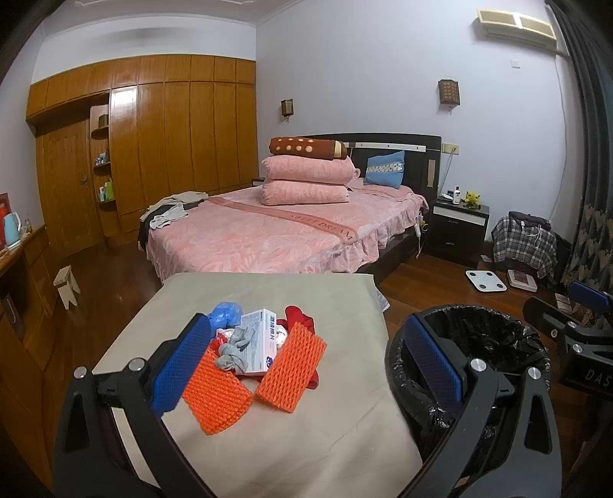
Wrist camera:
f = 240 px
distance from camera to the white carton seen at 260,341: 33.0 centimetres
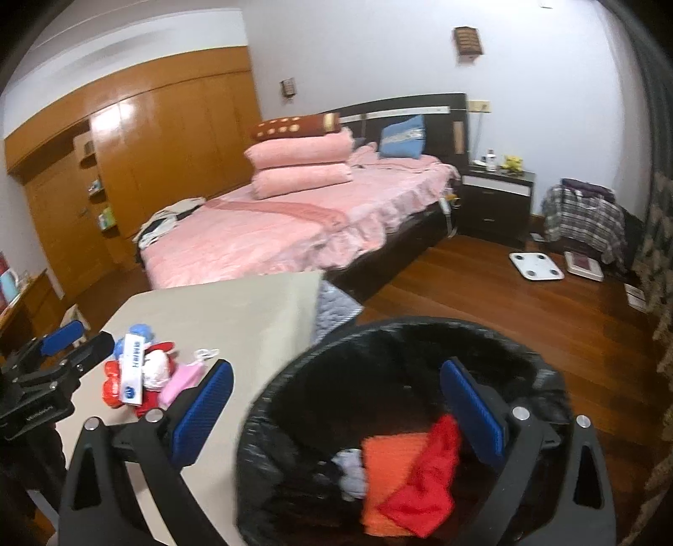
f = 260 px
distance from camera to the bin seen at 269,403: 25.7 centimetres
